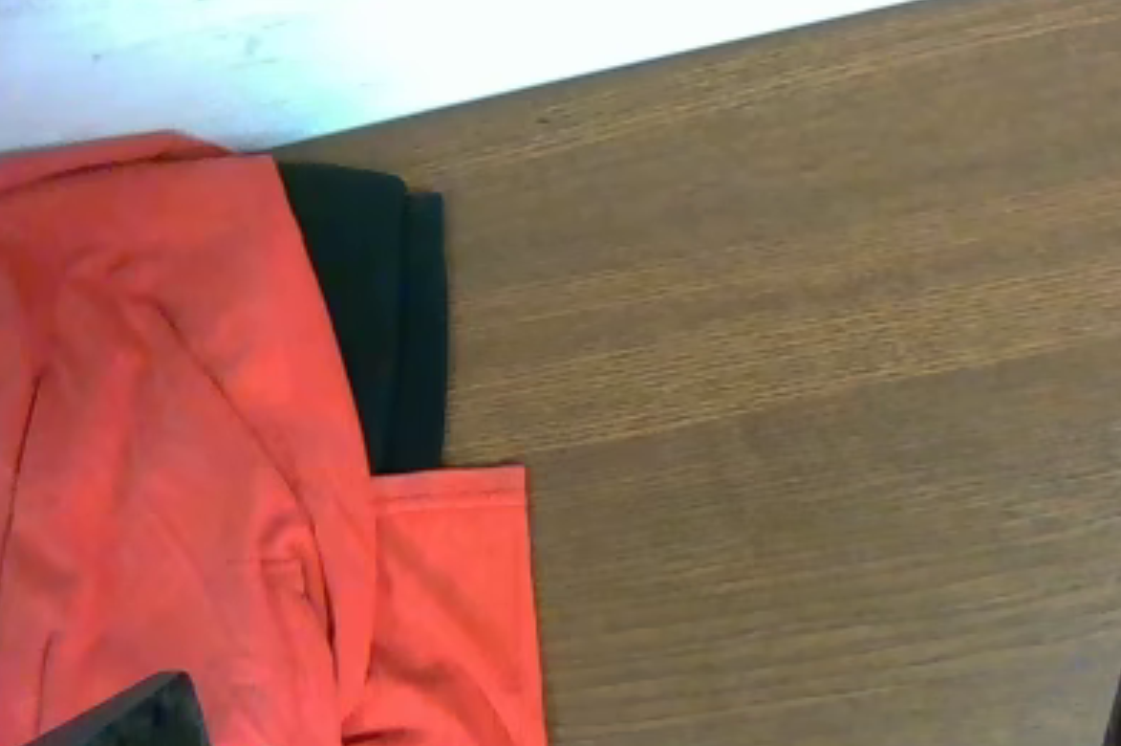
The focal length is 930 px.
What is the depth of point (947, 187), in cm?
35.3
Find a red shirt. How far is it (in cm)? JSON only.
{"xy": [61, 503], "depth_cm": 33.6}
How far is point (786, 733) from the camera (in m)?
0.323
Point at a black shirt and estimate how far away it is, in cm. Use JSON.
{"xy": [382, 274], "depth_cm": 36.1}
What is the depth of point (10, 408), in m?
0.353
